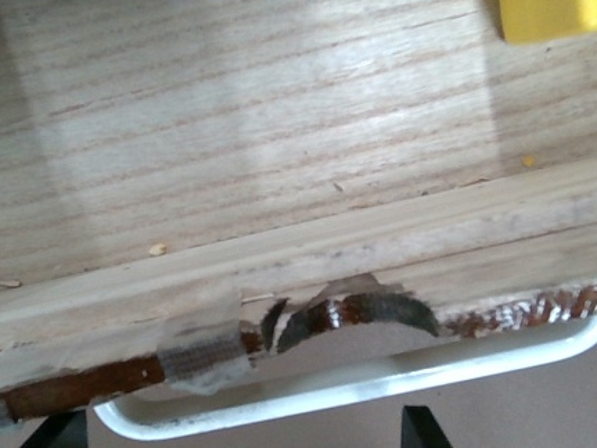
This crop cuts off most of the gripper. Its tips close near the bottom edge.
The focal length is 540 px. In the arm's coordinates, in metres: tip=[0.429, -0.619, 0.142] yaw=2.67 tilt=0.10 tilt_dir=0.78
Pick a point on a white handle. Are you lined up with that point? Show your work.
White handle: at (132, 418)
Going straight down, the gripper lands at: (245, 420)
Error right in the picture ≈ -0.037 m
Error up in the picture ≈ 0.000 m
Picture right, in the arm's axes = (cos(yaw), sin(yaw)) = (cos(2.67), sin(2.67)) = (-0.891, 0.454)
Picture up, in the arm's axes = (-sin(yaw), cos(yaw)) = (-0.454, -0.891)
Move = error right · picture right + error up · picture up = -0.037 · (-0.891, 0.454) + 0.000 · (-0.454, -0.891) = (0.033, -0.017) m
Target = tip + move = (0.429, -0.619) + (0.033, -0.017) = (0.462, -0.636) m
Length of the move = √(0.033² + (-0.017)²) = 0.037 m
Lined up (within 0.02 m)? 0.037 ≥ 0.02, so no
